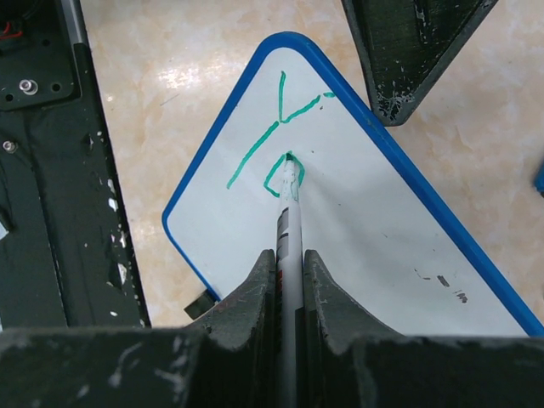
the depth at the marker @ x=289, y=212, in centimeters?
14.8 centimeters
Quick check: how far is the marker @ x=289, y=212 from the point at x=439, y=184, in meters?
0.224 meters
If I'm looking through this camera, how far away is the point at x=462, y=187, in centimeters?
31.7 centimeters
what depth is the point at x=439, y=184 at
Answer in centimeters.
31.8 centimeters
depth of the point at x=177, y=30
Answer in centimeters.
33.8 centimeters
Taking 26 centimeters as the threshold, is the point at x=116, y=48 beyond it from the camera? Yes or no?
yes
